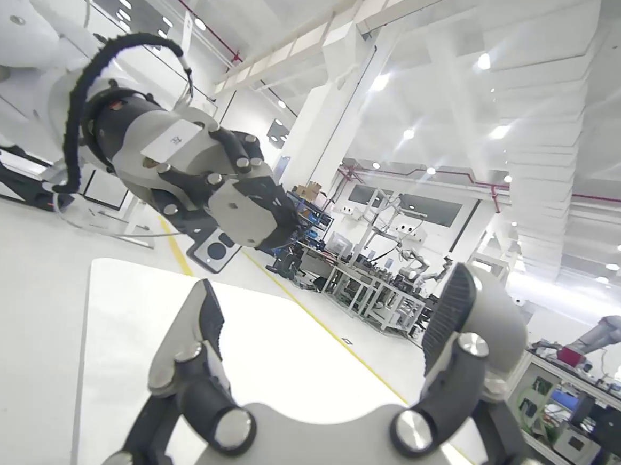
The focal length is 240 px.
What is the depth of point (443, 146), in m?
5.68
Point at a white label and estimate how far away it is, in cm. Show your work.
Location: (184, 130)
Edges: (150, 158), (191, 122)
Size in the image = √((191 − 150)² + (158 − 122)²) = 55 px
Physical size ≈ 3.8 cm
Distance from the camera = focal length × physical size / size in the image = 240 × 3.8 / 55 = 16.6 cm
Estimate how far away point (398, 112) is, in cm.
546.5
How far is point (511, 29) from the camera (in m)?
3.06
